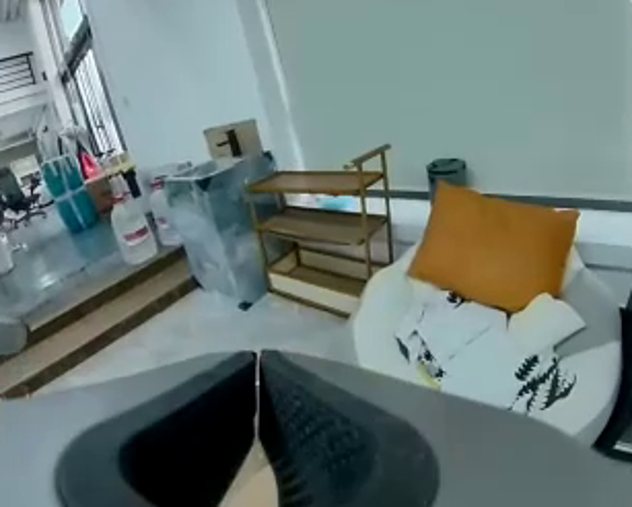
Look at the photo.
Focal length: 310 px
- lens-to-point [36, 384] distance: 4.3 feet
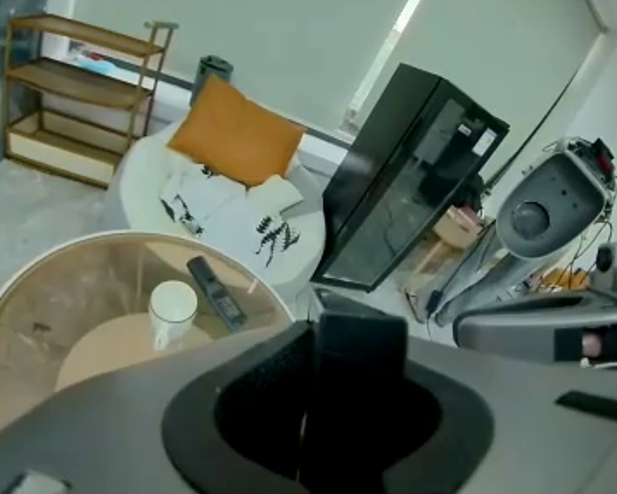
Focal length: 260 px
- lens-to-point [171, 183] distance: 3.1 feet
